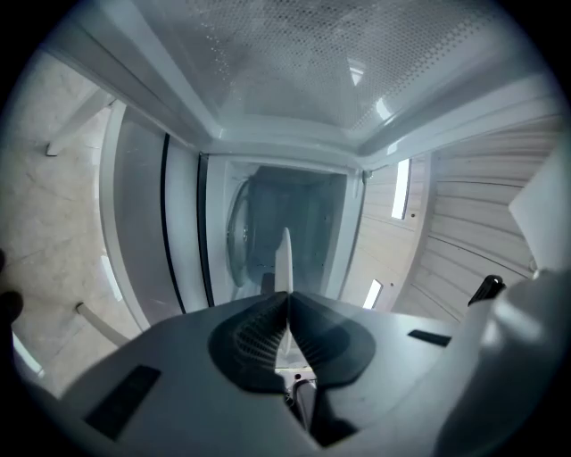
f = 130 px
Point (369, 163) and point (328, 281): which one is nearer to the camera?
point (369, 163)
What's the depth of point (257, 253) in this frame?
44cm
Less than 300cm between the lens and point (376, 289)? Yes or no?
yes
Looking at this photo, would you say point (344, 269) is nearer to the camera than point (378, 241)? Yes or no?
yes
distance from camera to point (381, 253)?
201cm
